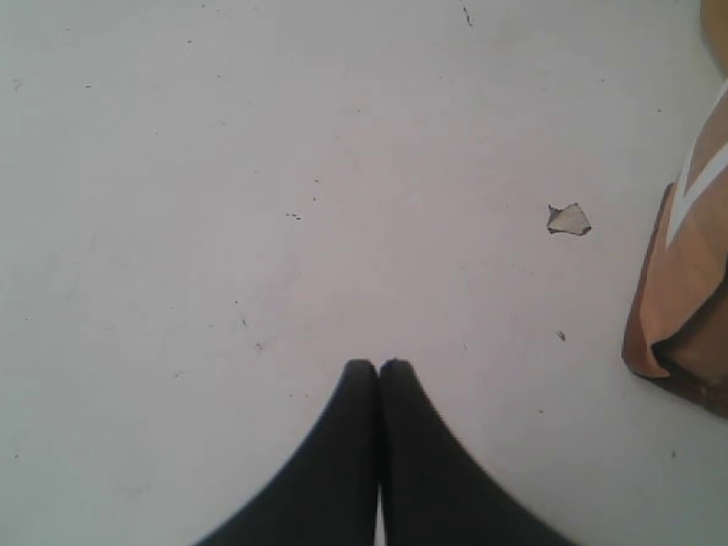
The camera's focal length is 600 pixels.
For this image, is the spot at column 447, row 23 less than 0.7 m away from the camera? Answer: Yes.
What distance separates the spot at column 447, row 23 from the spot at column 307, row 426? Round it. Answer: 0.30 m.
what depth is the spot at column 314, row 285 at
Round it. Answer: 0.26 m.
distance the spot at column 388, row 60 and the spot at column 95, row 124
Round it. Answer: 0.18 m.
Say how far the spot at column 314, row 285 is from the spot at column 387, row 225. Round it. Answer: 0.05 m.
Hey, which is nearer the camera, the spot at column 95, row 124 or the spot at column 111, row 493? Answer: The spot at column 111, row 493.
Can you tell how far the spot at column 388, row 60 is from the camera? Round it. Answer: 0.38 m.
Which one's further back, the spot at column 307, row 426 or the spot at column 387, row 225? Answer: The spot at column 387, row 225.
